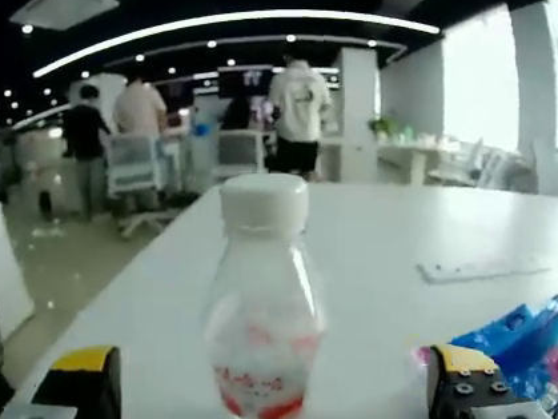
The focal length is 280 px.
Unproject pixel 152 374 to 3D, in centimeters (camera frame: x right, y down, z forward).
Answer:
(-11.2, 14.4, 20.2)

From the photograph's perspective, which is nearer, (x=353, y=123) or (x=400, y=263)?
(x=400, y=263)

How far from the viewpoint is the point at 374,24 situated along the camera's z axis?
3.996 metres

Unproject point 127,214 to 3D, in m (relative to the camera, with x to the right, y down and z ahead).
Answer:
(-1.656, 0.029, 2.782)

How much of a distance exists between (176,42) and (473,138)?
5.029 metres

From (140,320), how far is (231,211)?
0.257 meters

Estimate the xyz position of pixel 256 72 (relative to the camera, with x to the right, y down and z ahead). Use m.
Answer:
(-0.234, -1.479, 2.804)

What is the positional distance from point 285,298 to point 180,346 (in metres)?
0.196

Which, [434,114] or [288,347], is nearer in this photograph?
[288,347]

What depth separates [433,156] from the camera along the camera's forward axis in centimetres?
312.7

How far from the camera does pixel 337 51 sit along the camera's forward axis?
5.170m

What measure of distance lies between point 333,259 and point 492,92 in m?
3.673

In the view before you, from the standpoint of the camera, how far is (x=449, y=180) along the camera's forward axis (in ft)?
7.261

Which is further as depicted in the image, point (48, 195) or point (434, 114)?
point (434, 114)

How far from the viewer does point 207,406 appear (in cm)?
17.5

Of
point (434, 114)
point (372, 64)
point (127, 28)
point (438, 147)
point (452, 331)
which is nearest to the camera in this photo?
point (452, 331)

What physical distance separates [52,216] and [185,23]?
3.438 meters

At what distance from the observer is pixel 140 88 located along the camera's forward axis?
2433mm

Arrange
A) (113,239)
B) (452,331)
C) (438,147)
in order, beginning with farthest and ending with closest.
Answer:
(438,147)
(113,239)
(452,331)

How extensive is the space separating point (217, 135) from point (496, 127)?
316.1 cm

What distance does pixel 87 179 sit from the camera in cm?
273.4

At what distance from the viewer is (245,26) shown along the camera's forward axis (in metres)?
4.159

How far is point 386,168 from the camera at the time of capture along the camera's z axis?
4.581 metres
